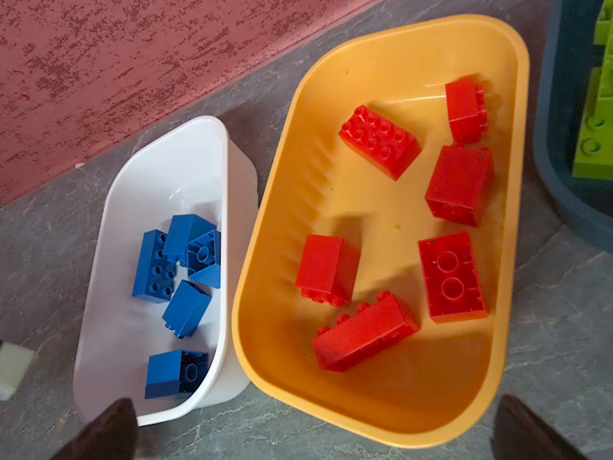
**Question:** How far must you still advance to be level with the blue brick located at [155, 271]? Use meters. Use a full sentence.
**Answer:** Along the gripper's pointing direction, the blue brick located at [155, 271] lies ahead of the fingertips by 0.239 meters.

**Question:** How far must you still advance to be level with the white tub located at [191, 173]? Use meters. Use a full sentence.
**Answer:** Along the gripper's pointing direction, the white tub located at [191, 173] lies ahead of the fingertips by 0.323 meters.

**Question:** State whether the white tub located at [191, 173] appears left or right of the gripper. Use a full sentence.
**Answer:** In this image, the white tub located at [191, 173] sits on the gripper's left.

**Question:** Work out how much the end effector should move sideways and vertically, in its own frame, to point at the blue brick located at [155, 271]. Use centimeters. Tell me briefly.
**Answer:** You'd move 14.9 centimeters to the left and 12.3 centimeters down.

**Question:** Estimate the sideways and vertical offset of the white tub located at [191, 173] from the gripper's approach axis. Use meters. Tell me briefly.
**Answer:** You'd move 0.127 meters to the left and 0.057 meters down.

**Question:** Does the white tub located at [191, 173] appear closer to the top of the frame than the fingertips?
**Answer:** Yes.

